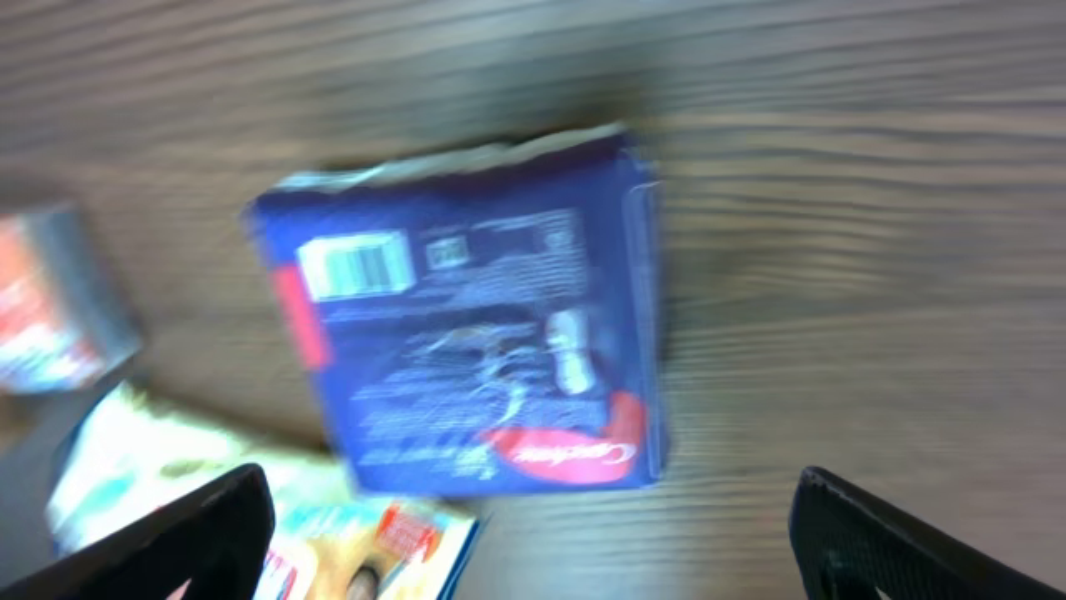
Prompt: If this image were projected onto a see-through screen, is the barcode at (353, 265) on the right or left for viewers on the projector's side?
Response: Left.

Prompt: If a camera's view just spans the snack bag at (463, 260), would the barcode at that same distance fit inside it too?
Response: Yes.

Prompt: If we cropped this photo down to only its right half, would the barcode still be in it?
Response: No.

Prompt: Should a claim that the snack bag at (463, 260) takes up less space than the barcode be corrected?
Response: Yes.

